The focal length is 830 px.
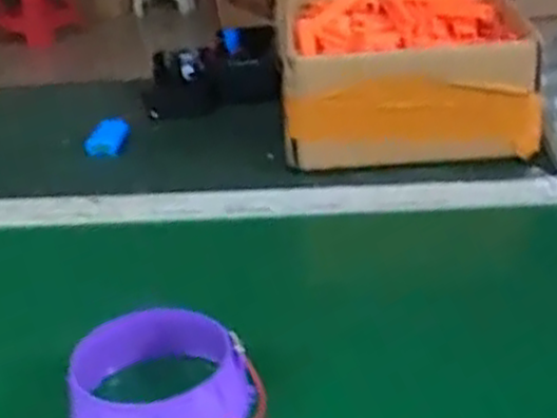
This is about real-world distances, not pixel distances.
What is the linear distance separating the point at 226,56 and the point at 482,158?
1.477 feet

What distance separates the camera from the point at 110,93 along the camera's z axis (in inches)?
48.30

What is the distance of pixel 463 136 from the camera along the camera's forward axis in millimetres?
895

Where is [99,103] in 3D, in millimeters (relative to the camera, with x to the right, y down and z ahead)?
(-255, -148, 1195)

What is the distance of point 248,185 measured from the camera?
943 millimetres

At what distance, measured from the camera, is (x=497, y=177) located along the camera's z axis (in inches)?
34.95

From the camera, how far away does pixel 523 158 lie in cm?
89.3

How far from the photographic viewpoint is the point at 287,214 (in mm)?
857

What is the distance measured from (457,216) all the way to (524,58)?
178 mm

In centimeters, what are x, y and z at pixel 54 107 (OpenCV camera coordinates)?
(-32.1, -14.4, 120.0)

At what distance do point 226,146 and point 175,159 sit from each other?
0.215ft

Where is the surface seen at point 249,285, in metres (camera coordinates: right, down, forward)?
(-0.031, 0.082, 0.876)

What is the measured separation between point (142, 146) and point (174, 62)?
166mm

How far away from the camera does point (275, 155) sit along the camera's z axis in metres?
0.964

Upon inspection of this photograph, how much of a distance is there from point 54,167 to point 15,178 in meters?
0.051

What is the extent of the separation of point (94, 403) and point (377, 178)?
46.3 centimetres

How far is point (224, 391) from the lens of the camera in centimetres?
56.9

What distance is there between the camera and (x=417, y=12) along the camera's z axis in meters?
1.033
